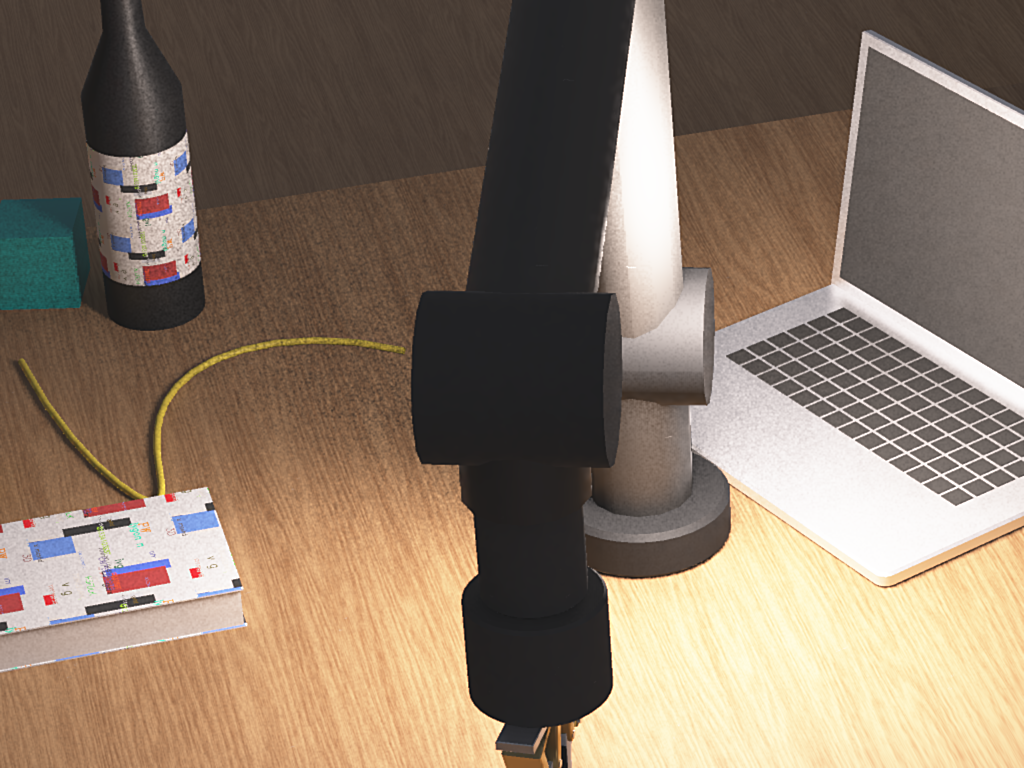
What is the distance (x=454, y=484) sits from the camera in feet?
9.256

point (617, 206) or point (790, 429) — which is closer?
point (617, 206)

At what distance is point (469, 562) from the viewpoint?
8.970 feet

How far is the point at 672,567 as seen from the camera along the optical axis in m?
2.701

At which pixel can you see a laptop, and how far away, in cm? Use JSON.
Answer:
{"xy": [894, 340], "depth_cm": 293.3}

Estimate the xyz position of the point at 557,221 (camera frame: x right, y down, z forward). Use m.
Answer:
(0.025, -0.088, 2.148)

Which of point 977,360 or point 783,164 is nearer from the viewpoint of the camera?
point 977,360

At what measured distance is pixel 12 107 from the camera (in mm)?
4977

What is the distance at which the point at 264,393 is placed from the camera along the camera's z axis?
2944mm

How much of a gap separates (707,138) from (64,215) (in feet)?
1.787

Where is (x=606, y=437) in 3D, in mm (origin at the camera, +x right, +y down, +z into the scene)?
(50, 28, 2082)

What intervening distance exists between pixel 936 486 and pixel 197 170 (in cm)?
217.8

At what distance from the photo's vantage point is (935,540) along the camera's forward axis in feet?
8.870

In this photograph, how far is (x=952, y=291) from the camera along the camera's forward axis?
289.6 centimetres

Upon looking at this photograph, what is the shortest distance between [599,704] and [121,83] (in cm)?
91.0

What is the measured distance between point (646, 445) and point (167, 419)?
0.421 metres

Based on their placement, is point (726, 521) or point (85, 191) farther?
point (85, 191)

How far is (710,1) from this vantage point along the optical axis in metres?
5.127
